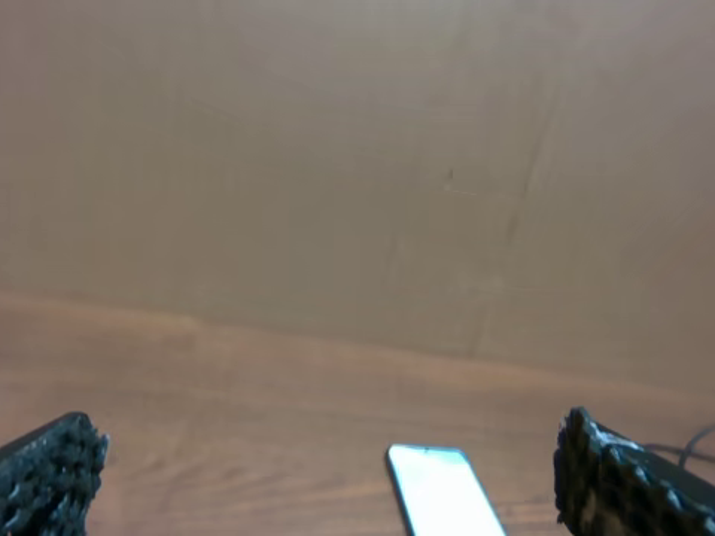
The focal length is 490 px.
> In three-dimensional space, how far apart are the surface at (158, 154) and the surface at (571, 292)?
About 56.1 centimeters, straight-line.
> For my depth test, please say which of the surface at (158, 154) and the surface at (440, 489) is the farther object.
The surface at (158, 154) is deeper.
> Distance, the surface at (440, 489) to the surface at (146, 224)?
That's roughly 42.8 centimeters.
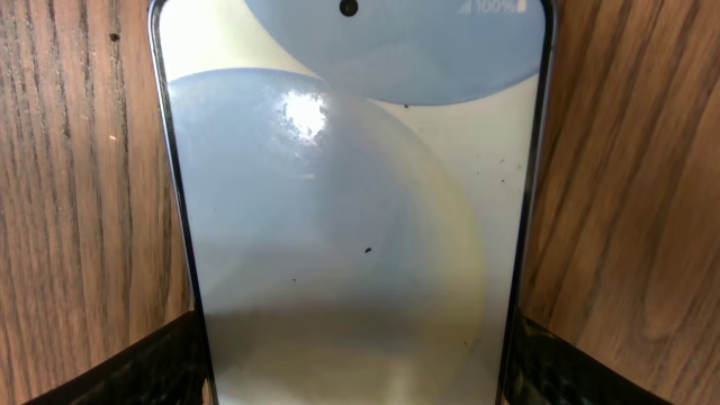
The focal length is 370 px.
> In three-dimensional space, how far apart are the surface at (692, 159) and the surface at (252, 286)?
About 10.8 centimeters, straight-line.
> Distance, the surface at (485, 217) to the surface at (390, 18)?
That's roughly 4.8 centimeters.
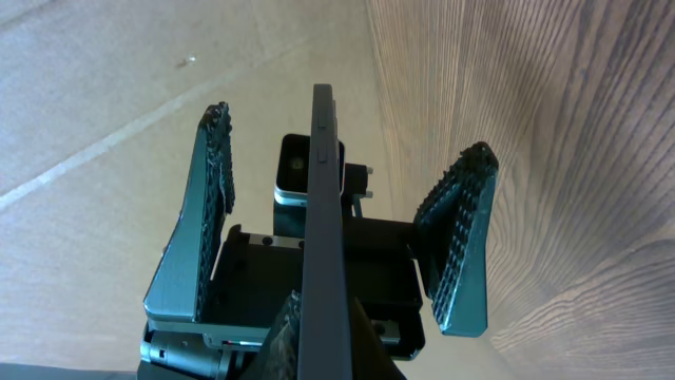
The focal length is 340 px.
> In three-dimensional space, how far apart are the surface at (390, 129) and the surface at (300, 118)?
About 17.2 centimeters, straight-line.
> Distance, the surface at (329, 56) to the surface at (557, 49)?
That's roughly 28.3 centimeters.
